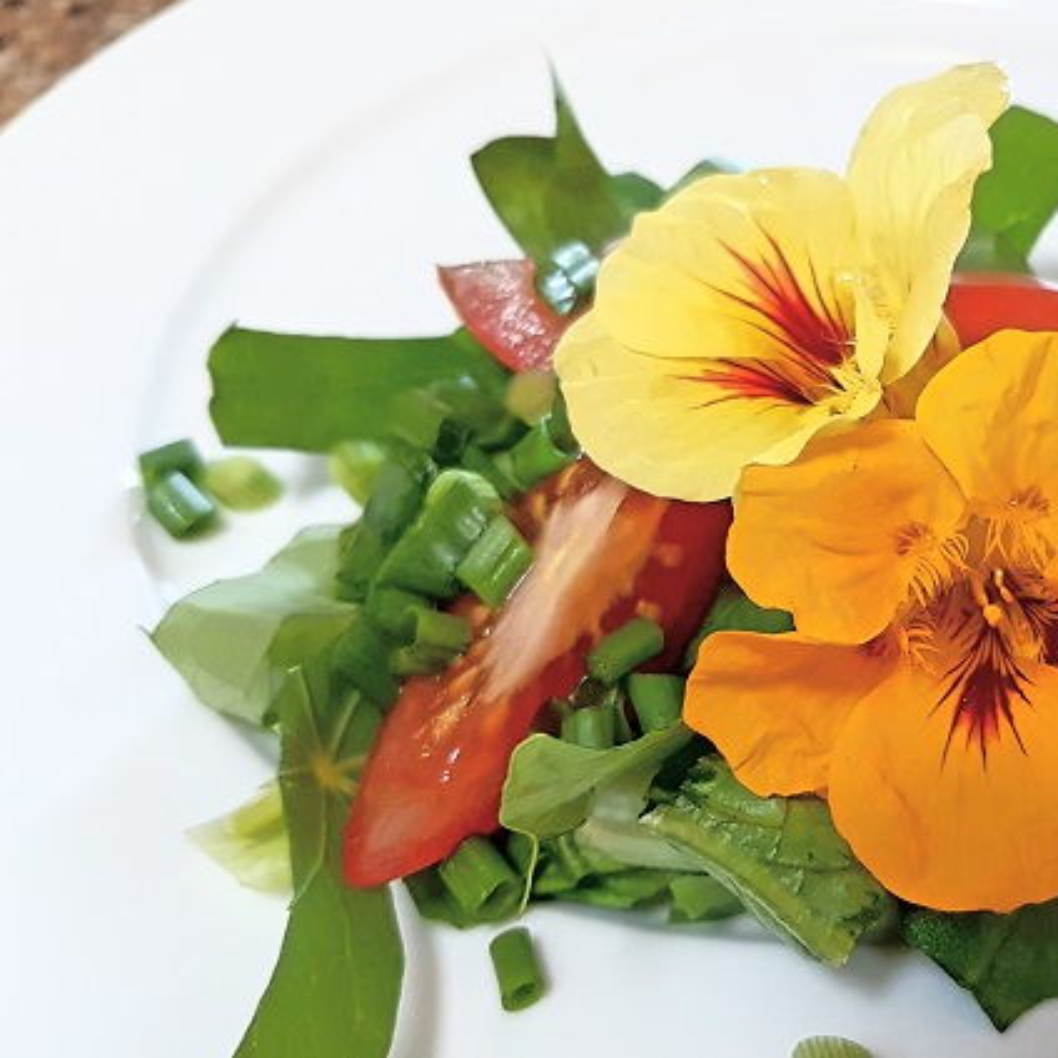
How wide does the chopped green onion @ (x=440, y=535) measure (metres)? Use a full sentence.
The chopped green onion @ (x=440, y=535) measures 0.007 m across.
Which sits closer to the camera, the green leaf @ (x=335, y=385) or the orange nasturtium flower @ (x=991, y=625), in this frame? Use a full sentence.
In the depth comparison of the green leaf @ (x=335, y=385) and the orange nasturtium flower @ (x=991, y=625), the closer one is the orange nasturtium flower.
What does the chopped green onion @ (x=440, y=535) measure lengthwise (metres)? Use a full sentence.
Taking its longest dimension, the chopped green onion @ (x=440, y=535) measures about 0.014 m.
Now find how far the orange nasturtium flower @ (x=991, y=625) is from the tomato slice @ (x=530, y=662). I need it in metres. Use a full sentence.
Measured in 3D, the distance from the tomato slice @ (x=530, y=662) to the orange nasturtium flower @ (x=991, y=625) is 0.053 m.
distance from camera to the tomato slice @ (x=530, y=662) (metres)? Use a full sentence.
The distance from the camera to the tomato slice @ (x=530, y=662) is 0.232 m.
